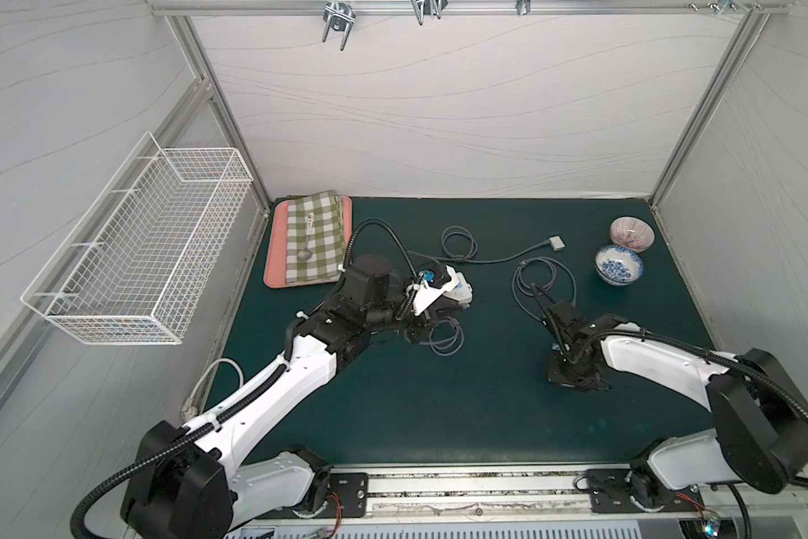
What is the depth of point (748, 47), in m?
0.89
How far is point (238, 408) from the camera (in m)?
0.45
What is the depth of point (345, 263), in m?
0.60
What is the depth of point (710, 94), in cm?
98.8
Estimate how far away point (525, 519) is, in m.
0.73
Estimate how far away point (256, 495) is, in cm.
51.5
